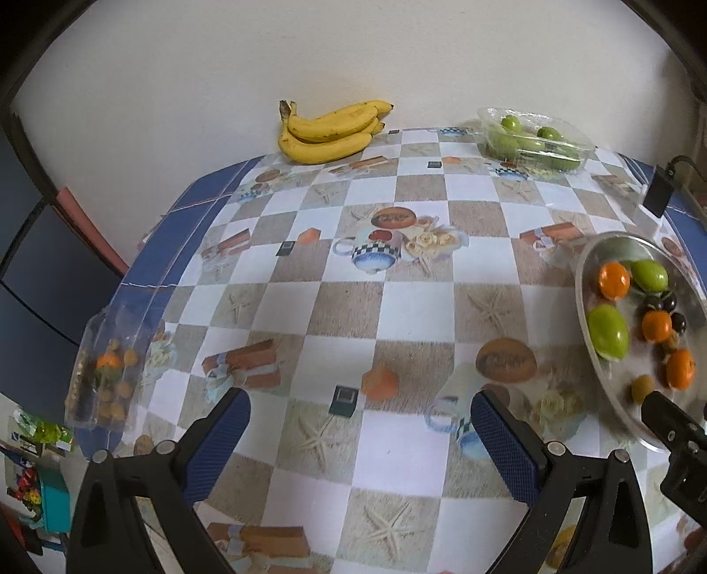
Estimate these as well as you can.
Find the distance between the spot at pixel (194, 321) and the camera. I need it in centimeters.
29.8 centimetres.

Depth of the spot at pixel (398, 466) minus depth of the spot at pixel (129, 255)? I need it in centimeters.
-77.5 centimetres.

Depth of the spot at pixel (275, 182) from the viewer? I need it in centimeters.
42.7 centimetres.

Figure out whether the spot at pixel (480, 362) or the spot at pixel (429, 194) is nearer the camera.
The spot at pixel (480, 362).

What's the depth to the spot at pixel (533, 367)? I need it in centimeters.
18.4 centimetres.

